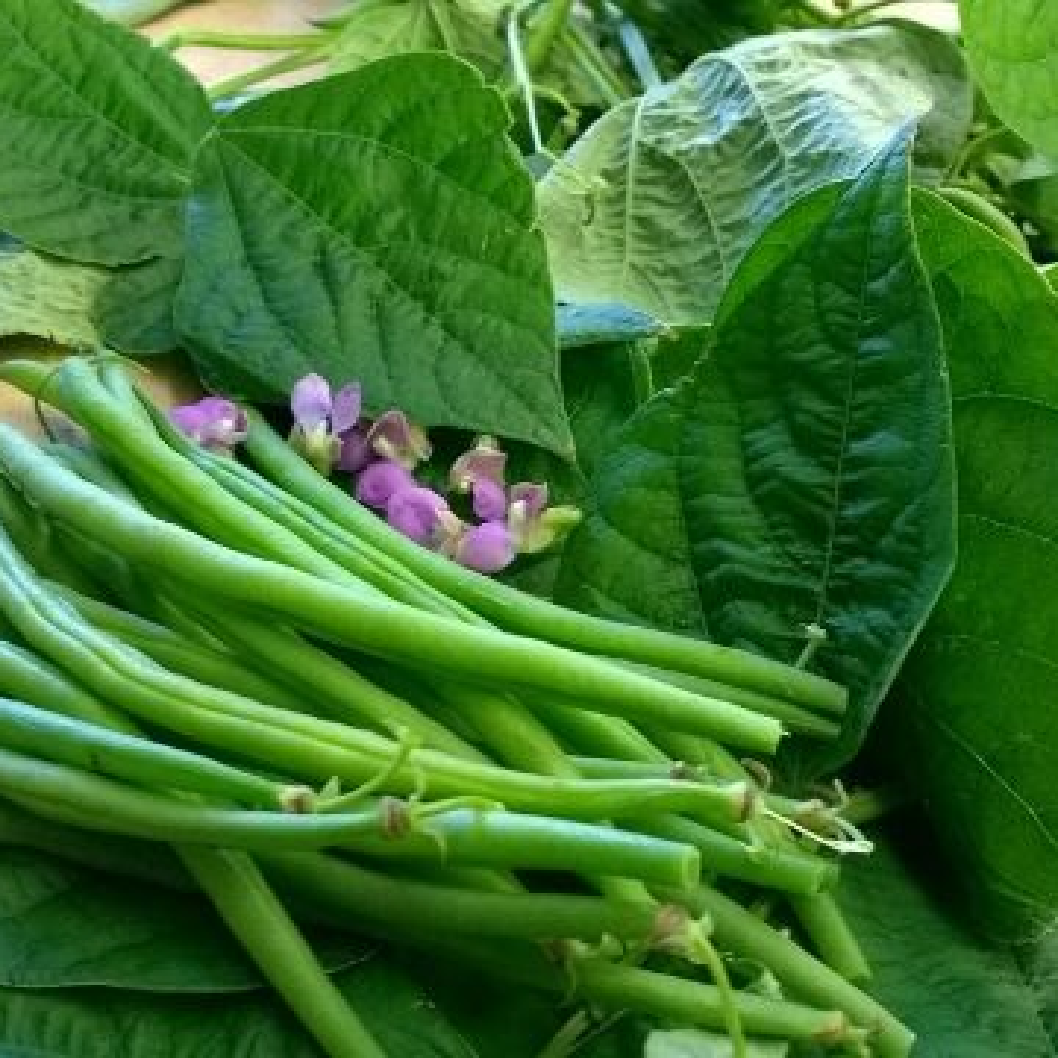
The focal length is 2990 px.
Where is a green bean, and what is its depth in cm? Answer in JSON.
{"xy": [277, 724], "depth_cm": 44.9}
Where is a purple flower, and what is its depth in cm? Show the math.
Pixel: (324, 421)
Edges: (321, 377), (327, 471)
Size in the image = sqrt((327 - 321)^2 + (471 - 377)^2) = 94 px
Actual size ≈ 1.7 cm
Distance from the camera = focal length * actual size / size in the image = 2990 * 1.7 / 94 = 54.1 cm
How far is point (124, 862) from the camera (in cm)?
46.5
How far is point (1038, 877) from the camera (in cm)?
46.2
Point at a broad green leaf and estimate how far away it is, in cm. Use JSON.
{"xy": [1030, 615], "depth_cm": 46.7}
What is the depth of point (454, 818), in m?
0.436
